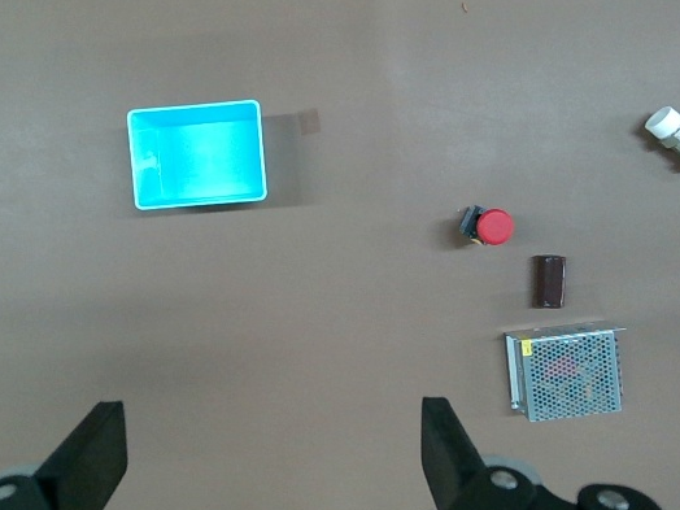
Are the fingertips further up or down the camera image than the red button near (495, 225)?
down
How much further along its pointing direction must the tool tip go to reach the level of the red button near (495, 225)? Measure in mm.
375
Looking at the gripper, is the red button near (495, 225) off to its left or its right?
right
